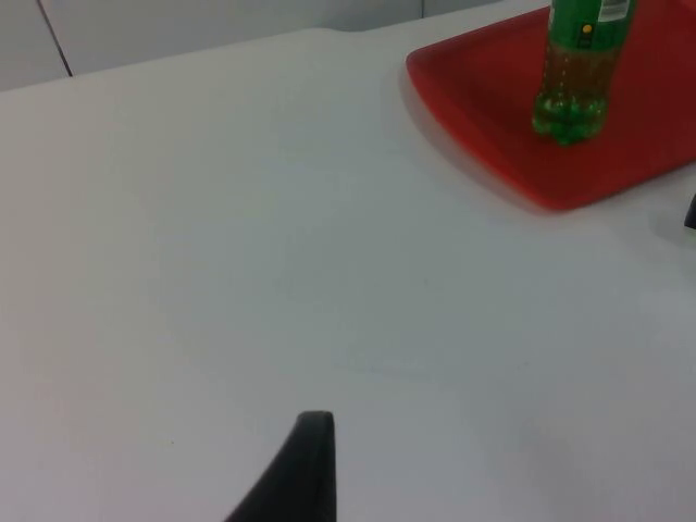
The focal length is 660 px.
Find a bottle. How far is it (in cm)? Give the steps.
Pixel: (588, 29)
Edges: (546, 59), (611, 75)
Size in the image = √((611 − 546)² + (75 − 59)²) = 67 px
Actual size ≈ 5.3 cm
Depth = focal length × actual size ÷ size in the image = 660 × 5.3 ÷ 67 = 52.2 cm
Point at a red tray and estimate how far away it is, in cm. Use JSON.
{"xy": [476, 78], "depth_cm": 65.4}
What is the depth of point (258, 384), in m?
0.450
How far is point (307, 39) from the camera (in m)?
0.728
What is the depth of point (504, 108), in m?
0.623
